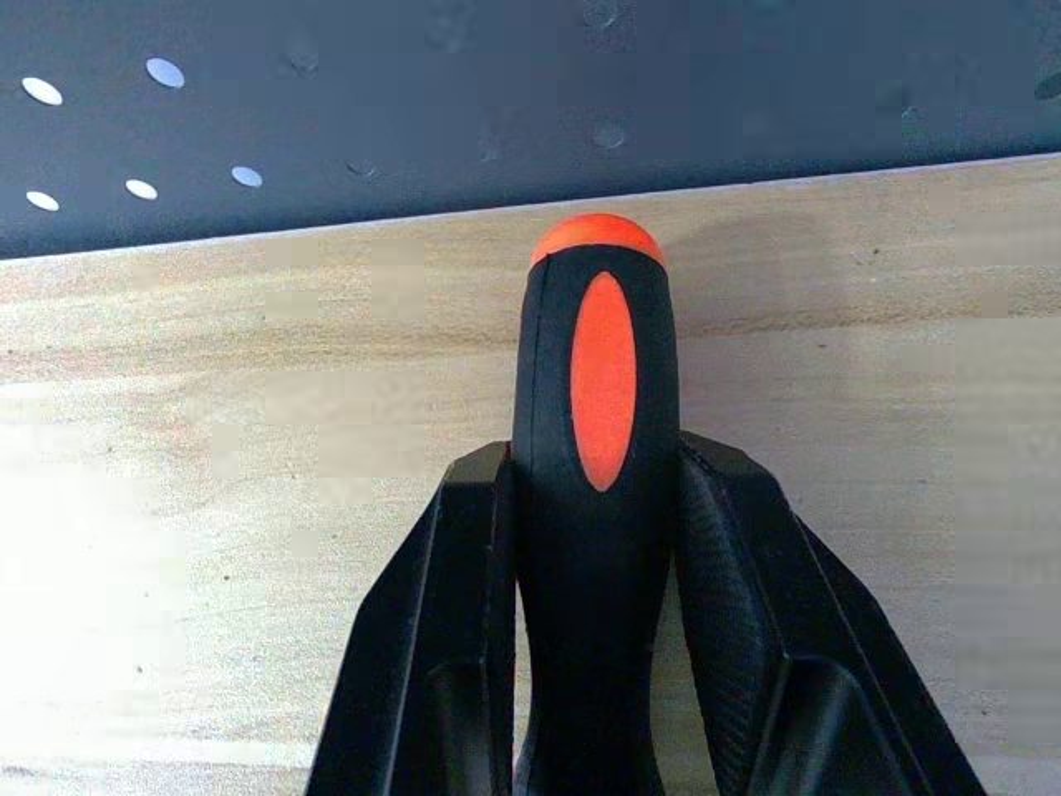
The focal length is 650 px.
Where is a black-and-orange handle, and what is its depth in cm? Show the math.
Position in the image: (594, 438)
Endpoints: (518, 504), (675, 504)
Size in pixels = 675 - 518 = 157 px
True size ≈ 2.1 cm
Depth = focal length × true size / size in pixels = 650 × 2.1 / 157 = 8.7 cm
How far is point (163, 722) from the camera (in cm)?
11.3
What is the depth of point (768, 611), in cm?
6.3
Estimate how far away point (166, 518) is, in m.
0.128
